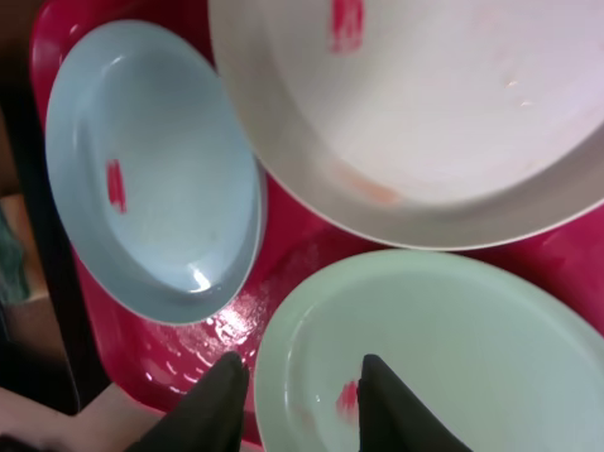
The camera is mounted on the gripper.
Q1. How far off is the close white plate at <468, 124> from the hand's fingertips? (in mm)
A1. Around 126 mm to the close white plate at <468, 124>.

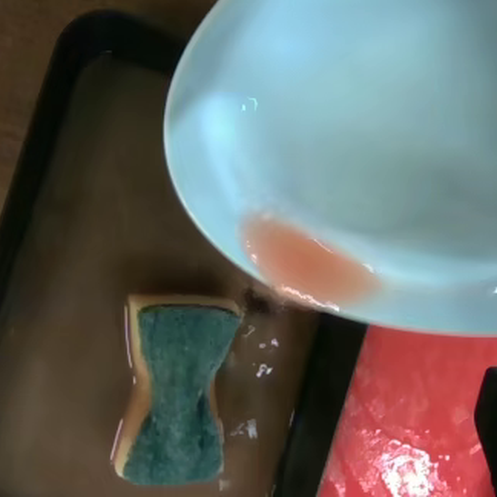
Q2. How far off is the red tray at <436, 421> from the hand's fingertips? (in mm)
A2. Around 276 mm to the red tray at <436, 421>.

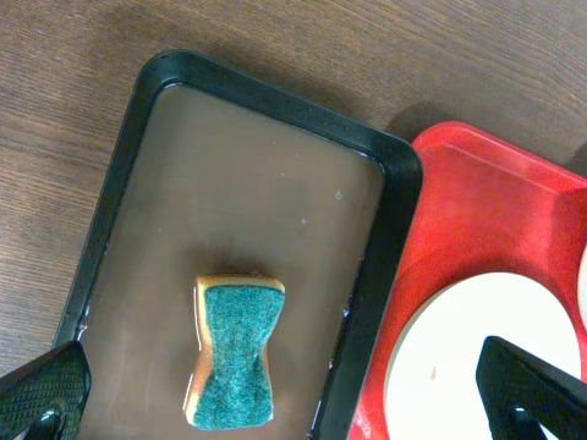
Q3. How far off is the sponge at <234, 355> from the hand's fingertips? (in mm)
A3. Around 159 mm to the sponge at <234, 355>.

